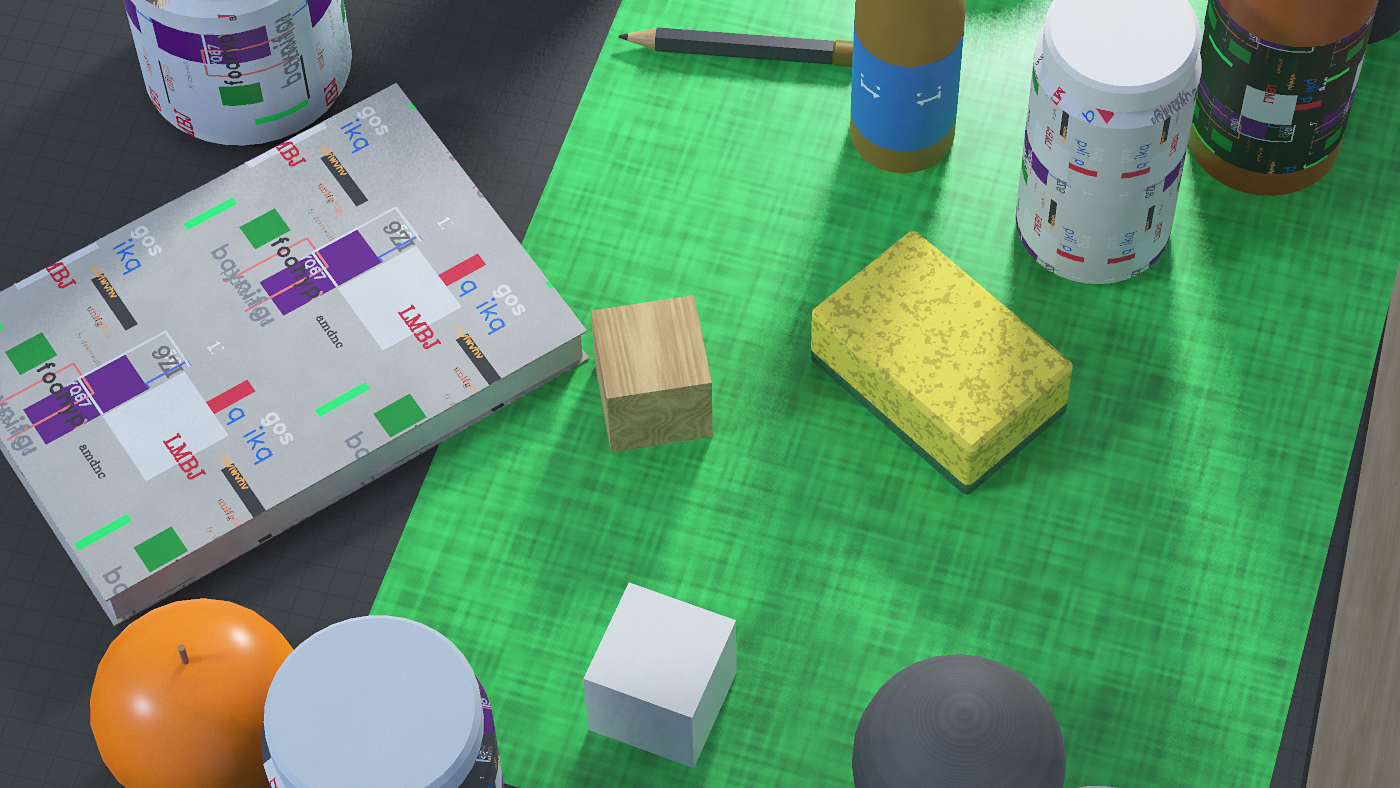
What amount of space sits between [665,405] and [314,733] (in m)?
0.237

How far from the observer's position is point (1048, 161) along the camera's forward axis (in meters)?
1.248

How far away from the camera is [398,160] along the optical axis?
1.316m

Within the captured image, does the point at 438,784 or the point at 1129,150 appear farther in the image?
the point at 1129,150

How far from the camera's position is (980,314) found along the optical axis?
1.258 m

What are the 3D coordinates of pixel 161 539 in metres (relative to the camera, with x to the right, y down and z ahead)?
(-0.198, 0.053, 1.228)

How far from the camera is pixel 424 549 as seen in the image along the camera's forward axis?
124.8 cm

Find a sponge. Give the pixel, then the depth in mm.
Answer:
(940, 361), 1248 mm

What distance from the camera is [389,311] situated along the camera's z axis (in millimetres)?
1279

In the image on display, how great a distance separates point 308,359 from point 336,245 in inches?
2.07

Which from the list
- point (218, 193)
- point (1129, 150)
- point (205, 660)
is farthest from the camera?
point (218, 193)

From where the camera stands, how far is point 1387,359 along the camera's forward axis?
2.224 meters

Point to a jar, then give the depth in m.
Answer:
(1107, 135), 1.215 m

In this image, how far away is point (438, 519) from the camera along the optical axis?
1255 mm

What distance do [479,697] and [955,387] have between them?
10.13 inches

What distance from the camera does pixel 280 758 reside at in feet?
3.477

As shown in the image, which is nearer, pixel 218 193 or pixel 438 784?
pixel 438 784

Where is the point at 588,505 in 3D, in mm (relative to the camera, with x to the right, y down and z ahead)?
(-42, 42, 1257)

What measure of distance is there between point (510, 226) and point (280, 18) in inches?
4.85
